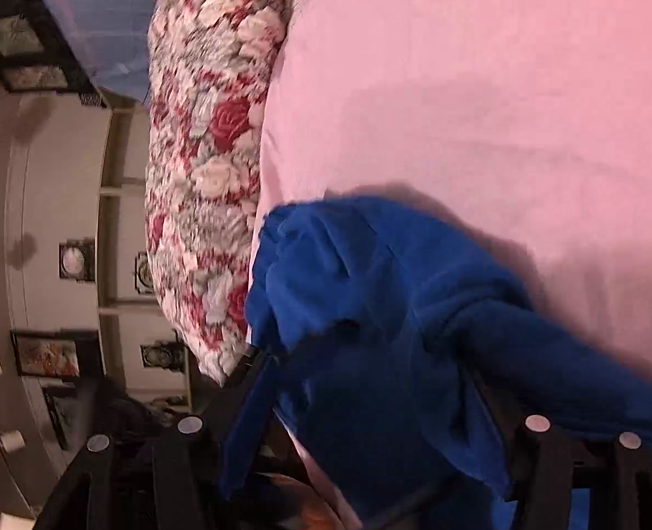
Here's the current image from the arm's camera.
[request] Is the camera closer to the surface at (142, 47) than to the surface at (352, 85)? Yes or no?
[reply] no
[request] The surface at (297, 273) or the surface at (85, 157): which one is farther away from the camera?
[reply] the surface at (85, 157)
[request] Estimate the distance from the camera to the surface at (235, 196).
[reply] approx. 43.1 cm
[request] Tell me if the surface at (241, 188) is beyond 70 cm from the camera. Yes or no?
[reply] no
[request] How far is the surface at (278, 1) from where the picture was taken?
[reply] approx. 38.2 cm
